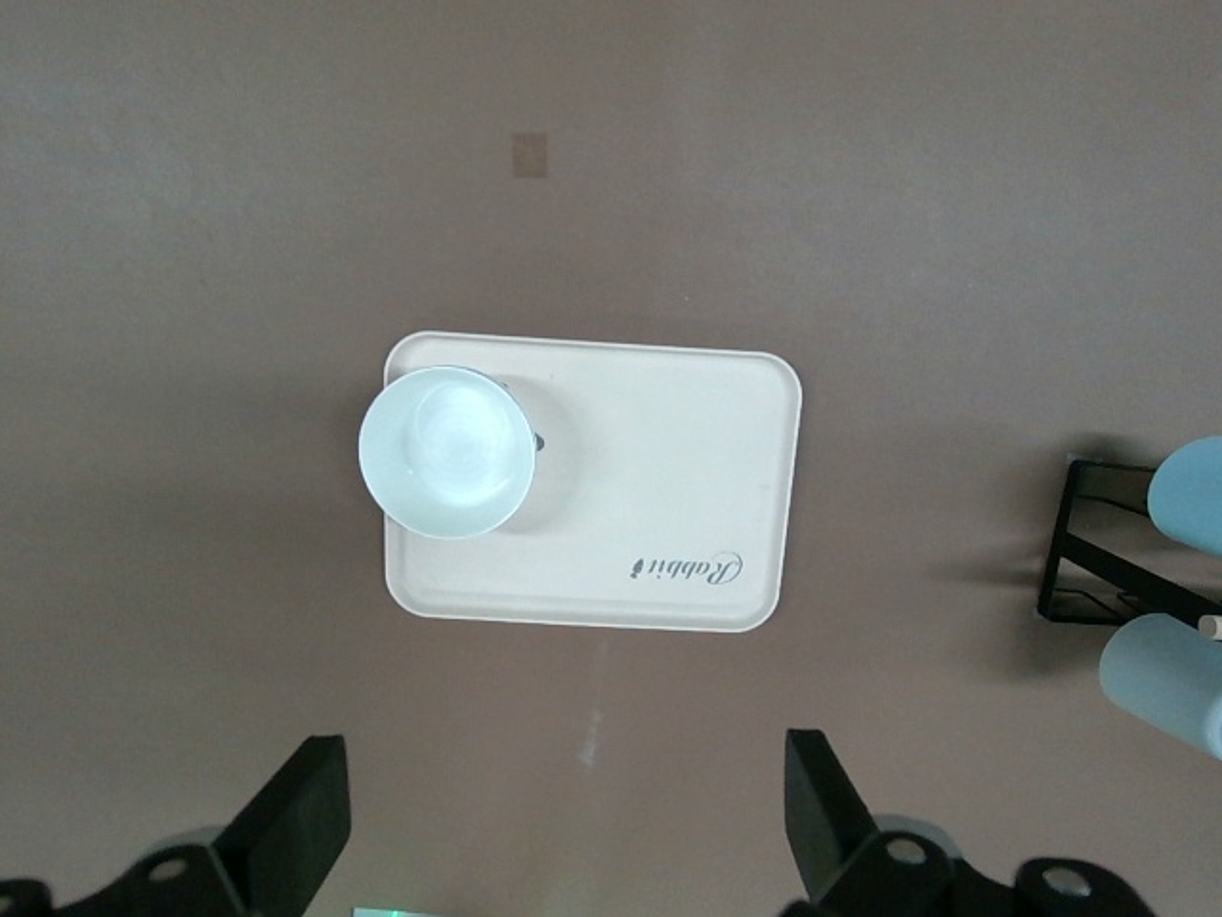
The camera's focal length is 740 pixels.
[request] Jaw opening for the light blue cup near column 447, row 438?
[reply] 0.117 m
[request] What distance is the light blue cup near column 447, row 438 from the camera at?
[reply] 0.538 m
